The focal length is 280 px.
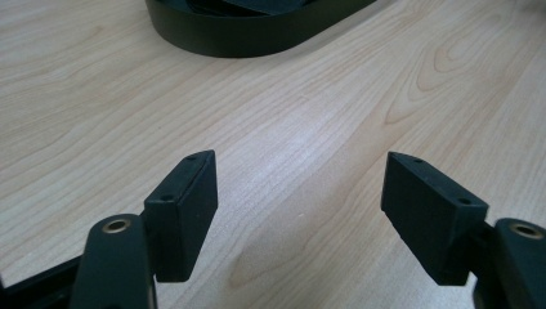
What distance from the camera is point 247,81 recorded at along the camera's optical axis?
193 millimetres

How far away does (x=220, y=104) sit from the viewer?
179 millimetres

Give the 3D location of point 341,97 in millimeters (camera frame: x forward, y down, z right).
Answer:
(187, -39, 46)

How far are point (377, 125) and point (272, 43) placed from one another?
9.7 centimetres

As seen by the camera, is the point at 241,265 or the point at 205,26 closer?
the point at 241,265

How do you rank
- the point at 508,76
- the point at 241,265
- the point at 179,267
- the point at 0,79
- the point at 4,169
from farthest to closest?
the point at 508,76, the point at 0,79, the point at 4,169, the point at 241,265, the point at 179,267

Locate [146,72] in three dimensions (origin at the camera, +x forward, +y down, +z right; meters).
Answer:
(0.195, -0.058, -0.089)

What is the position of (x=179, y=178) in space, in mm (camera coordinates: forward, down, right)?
(78, 7, -26)

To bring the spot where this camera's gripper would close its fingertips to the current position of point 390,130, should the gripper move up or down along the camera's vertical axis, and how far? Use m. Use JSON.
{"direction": "up", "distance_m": 0.022}

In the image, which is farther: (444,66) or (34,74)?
(444,66)

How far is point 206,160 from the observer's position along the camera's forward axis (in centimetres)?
9.0

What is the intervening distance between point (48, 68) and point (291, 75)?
171mm

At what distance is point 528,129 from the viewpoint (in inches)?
6.88

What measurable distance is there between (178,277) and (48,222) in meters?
0.10

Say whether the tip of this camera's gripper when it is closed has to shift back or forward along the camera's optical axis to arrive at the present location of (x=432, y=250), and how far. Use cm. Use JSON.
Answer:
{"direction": "back", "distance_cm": 3.9}

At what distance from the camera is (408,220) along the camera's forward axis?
3.35 inches

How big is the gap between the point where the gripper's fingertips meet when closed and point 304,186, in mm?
34

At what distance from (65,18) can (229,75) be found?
16.0 centimetres

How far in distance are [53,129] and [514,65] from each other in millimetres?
325

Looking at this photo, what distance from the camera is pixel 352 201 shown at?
0.462 feet

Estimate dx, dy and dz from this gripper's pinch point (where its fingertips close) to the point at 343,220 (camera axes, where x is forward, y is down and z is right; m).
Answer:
(0.021, 0.024, 0.024)

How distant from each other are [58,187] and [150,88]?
0.265ft

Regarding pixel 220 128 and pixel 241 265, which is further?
pixel 220 128

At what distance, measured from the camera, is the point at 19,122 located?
6.45 inches

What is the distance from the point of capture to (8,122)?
16.4 cm

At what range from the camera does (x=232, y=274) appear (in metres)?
0.12

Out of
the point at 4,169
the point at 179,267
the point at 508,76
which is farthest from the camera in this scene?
the point at 508,76
